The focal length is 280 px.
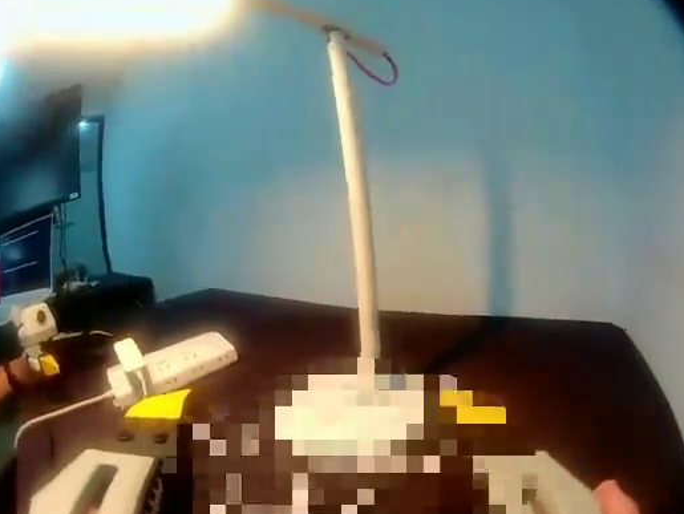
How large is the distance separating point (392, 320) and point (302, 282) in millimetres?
288

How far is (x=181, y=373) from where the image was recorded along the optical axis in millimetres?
310

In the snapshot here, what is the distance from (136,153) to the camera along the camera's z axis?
4.023ft

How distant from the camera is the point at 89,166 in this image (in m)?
1.688

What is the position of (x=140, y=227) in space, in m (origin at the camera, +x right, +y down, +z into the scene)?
(-1.145, -0.182, 1.300)

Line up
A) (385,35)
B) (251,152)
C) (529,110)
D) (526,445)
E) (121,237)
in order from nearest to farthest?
(526,445) → (529,110) → (385,35) → (251,152) → (121,237)

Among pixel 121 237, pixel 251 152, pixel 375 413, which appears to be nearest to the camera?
pixel 375 413

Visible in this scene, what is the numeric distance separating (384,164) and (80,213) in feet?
8.727

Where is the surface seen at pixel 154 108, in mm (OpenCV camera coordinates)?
(-928, -781, 1049)

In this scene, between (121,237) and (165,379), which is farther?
(121,237)

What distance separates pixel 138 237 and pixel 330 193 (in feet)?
4.433

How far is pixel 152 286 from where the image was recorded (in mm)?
1296

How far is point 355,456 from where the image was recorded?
20.5 cm

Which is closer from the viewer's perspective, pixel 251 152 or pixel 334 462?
pixel 334 462

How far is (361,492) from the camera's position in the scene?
0.163m

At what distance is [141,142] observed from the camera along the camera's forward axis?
45.97 inches

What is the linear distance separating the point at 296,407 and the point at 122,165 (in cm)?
196.4

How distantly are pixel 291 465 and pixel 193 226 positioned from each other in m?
0.975

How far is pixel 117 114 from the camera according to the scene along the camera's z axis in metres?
1.415

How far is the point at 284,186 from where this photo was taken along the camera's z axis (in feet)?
2.277

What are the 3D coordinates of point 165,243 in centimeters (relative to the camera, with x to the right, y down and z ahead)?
(-82.1, -7.1, 112.8)

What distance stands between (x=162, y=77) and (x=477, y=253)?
1527 millimetres

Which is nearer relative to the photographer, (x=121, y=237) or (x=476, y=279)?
(x=476, y=279)
